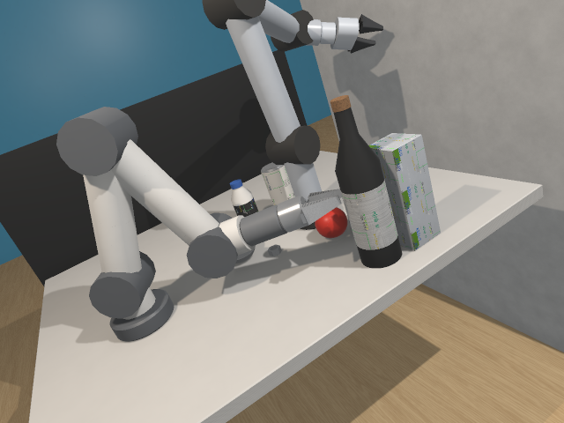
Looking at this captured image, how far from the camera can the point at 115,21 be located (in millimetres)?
3594

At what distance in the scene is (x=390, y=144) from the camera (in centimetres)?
68.3

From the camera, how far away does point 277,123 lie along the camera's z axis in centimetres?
85.6

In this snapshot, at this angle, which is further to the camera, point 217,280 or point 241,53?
point 217,280

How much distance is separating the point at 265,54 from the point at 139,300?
0.527m

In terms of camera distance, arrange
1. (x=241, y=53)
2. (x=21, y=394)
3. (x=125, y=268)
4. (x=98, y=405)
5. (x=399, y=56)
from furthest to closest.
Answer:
1. (x=21, y=394)
2. (x=399, y=56)
3. (x=241, y=53)
4. (x=125, y=268)
5. (x=98, y=405)

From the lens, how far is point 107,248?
71.0 centimetres

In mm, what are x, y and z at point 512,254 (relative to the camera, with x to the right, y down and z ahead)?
(639, 118, 1121)

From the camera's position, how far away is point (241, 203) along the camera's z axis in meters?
1.002

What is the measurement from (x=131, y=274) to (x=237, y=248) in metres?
0.199

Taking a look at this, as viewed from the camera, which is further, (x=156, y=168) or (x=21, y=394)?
(x=21, y=394)

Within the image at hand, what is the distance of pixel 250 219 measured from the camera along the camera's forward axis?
2.439 feet

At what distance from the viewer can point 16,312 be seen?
258.9 centimetres

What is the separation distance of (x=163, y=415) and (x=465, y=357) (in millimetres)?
974

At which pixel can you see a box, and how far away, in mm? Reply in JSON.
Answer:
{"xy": [408, 188], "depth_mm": 691}

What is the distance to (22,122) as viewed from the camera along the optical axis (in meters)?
3.470

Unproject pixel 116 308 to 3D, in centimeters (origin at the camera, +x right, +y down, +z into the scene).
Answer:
(-30.4, 17.9, 74.5)

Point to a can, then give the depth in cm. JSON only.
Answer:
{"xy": [277, 182], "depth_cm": 105.3}

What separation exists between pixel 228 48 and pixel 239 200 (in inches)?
137.53
